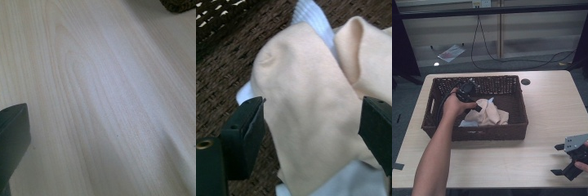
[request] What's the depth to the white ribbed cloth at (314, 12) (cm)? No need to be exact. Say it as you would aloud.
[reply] Fifteen centimetres.
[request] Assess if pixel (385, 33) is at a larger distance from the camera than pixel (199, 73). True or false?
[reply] False.
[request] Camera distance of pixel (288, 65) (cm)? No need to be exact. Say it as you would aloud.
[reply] Thirteen centimetres.
